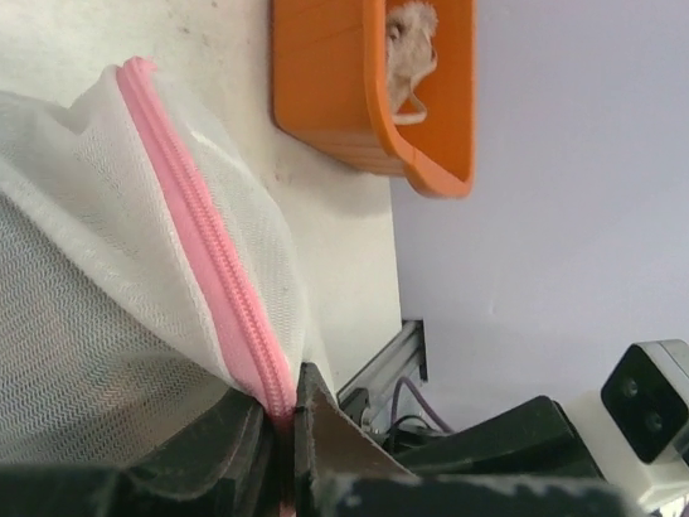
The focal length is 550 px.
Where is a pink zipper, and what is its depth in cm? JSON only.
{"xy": [204, 259], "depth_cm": 9.9}
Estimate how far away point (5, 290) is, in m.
0.112
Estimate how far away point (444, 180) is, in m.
0.481
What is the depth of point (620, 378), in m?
0.246
